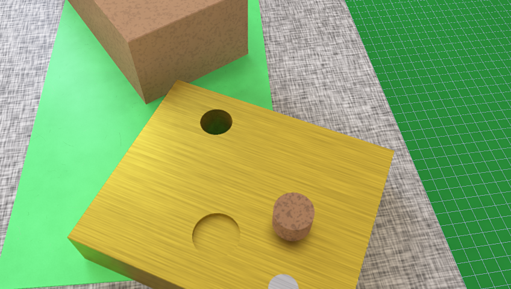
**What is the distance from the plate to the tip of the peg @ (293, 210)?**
About 2.0 centimeters

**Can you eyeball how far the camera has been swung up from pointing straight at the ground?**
About 35°

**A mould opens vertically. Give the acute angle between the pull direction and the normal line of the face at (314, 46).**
About 0°

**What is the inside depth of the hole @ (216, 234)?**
About 0.5 centimeters

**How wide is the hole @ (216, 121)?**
About 2.9 centimeters

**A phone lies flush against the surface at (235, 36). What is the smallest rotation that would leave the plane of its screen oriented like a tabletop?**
About 90°

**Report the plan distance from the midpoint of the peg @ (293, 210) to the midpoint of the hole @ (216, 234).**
About 5.9 centimeters

